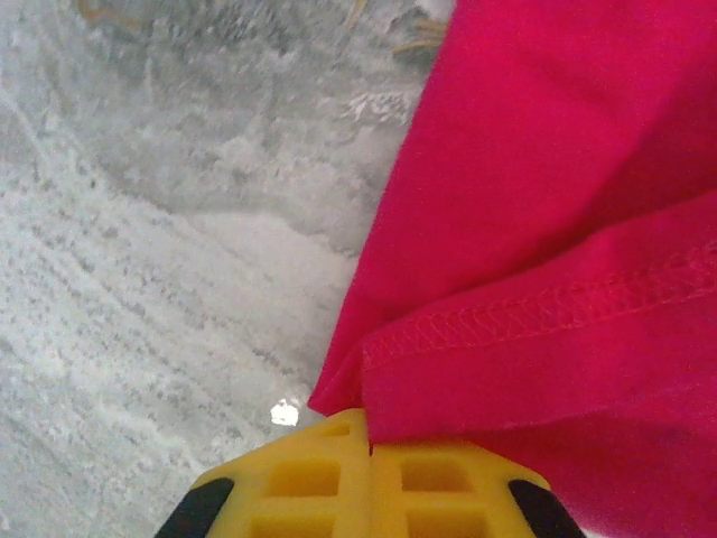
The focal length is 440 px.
Query: Report the depth value at point column 484, row 183. Tell me briefly.
Result: Roughly 84 millimetres.
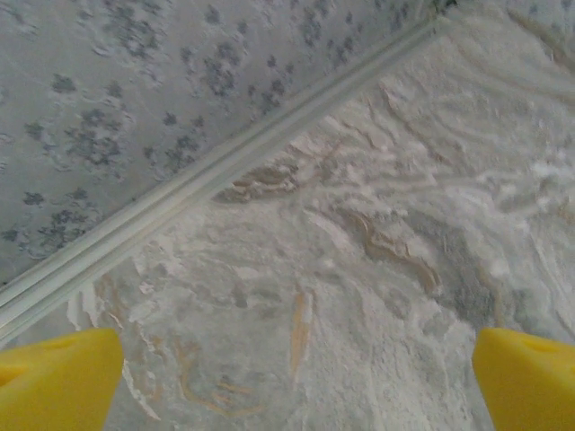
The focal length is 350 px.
Query: Report the depth value at point column 335, row 39. Tell me briefly.
Result: Roughly 387 millimetres.
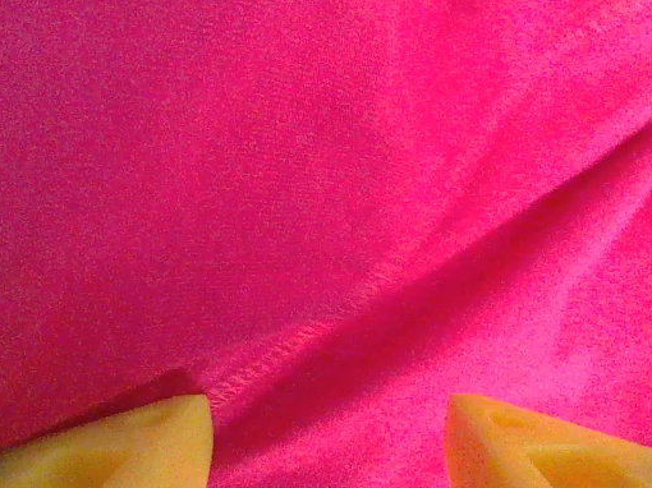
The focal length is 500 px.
Query: Report the depth value at point column 216, row 454. Tell me briefly.
Result: Roughly 91 millimetres.
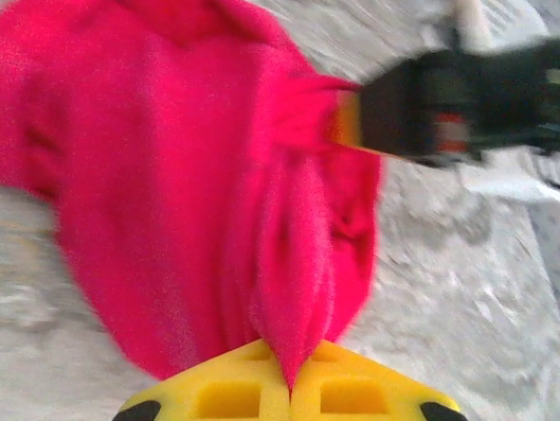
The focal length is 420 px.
Query: Report the depth value at point column 277, row 5. Tell me briefly.
Result: Roughly 439 millimetres.
